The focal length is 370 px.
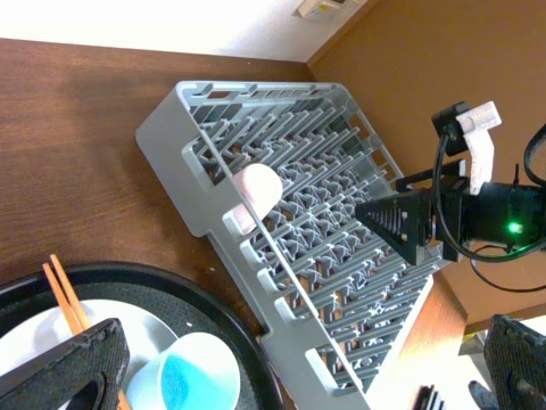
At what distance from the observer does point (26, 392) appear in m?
0.07

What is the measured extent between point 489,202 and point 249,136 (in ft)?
1.33

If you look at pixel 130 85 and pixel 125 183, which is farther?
pixel 130 85

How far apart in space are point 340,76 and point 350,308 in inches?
23.96

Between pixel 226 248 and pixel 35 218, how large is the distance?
0.652 ft

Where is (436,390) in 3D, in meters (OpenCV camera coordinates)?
(0.306, 0.348, 0.661)

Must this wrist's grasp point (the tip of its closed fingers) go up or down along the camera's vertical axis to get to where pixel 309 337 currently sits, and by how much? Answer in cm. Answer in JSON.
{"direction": "down", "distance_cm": 12.0}

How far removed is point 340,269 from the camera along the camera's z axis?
632mm

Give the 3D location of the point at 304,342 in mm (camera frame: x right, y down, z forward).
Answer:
(38, 161, 432)

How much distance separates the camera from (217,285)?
480 mm

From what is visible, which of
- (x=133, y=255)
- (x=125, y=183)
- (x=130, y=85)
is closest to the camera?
(x=133, y=255)

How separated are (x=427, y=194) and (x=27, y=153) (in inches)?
16.01

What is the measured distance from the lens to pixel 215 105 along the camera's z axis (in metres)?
0.56

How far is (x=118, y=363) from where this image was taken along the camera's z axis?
9.6cm

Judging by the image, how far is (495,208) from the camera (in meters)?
0.29

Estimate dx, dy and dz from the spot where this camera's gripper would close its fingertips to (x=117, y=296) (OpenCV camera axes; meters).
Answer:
(-0.166, 0.060, 0.298)

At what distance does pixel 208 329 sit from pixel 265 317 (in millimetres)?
68

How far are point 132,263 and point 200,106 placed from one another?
243mm

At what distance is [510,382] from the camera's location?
8.0cm

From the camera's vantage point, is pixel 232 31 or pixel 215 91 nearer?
pixel 215 91

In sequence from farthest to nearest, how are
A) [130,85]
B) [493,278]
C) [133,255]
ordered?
[493,278], [130,85], [133,255]

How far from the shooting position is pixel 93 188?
441mm

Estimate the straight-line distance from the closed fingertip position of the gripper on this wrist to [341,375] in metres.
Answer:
0.38

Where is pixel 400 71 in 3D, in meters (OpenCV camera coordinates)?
(0.301, -0.314, 0.840)

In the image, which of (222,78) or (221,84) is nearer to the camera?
(221,84)

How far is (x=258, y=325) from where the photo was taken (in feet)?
1.59

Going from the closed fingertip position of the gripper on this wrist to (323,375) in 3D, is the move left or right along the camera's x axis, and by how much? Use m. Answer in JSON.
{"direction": "right", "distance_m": 0.052}
